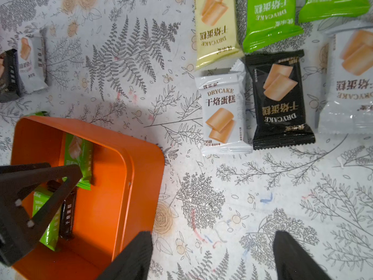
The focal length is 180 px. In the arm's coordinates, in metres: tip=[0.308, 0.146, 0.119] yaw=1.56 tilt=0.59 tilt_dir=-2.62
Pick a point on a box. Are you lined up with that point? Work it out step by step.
Box: pixel (106, 199)
Spot straight below the gripper: (245, 192)
Error right in the image ≈ -0.194 m
Error up in the image ≈ -0.026 m
Image right, in the arm's axes = (cos(yaw), sin(yaw)) = (cos(1.56), sin(1.56)) = (0.011, 1.000)
Image up, in the arm's axes = (-sin(yaw), cos(yaw)) = (-1.000, 0.011)
Move = error right × image right + error up × image up = -0.194 × (0.011, 1.000) + (-0.026) × (-1.000, 0.011) = (0.024, -0.194) m
Target = tip + move = (0.308, 0.146) + (0.024, -0.194) = (0.332, -0.048) m
Distance to move = √(0.024² + (-0.194)²) = 0.195 m
Lined up (within 0.02 m)? 0.195 ≥ 0.02, so no
